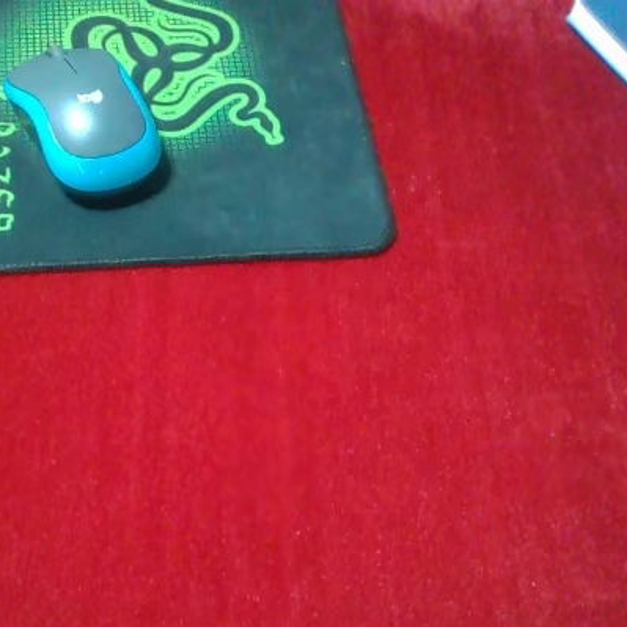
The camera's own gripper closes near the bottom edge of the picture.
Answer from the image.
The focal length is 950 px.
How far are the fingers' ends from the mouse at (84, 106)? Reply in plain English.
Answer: From the fingertips, the distance to the mouse at (84, 106) comes to 352mm.
